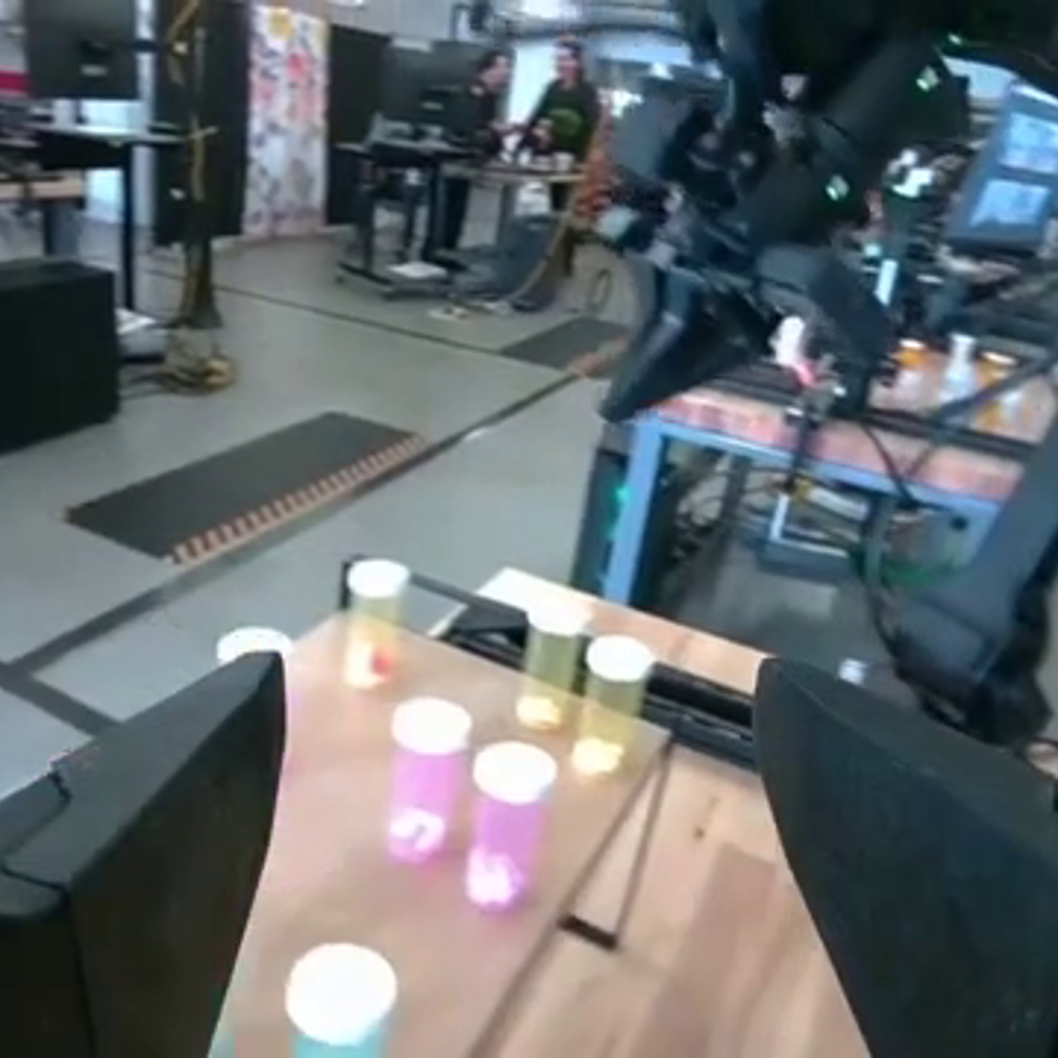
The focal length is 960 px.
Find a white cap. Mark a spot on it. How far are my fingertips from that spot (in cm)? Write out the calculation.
Where the fingertips would meet: pixel (541, 703), depth ≈ 11.0 cm
White cap: pixel (339, 994), depth ≈ 24.8 cm
Ahead = object depth - fingertip depth = 24.8 - 11.0 = 13.8 cm
Right of the fingertips ≈ -4.0 cm
Down from the fingertips ≈ 10.1 cm
Total distance = sqrt(ahead^2 + right^2 + down^2) = sqrt(13.8^2 + (-4.0)^2 + 10.1^2) = 17.6 cm
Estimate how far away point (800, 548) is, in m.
2.531
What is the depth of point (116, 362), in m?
3.508
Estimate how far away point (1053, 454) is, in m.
0.557
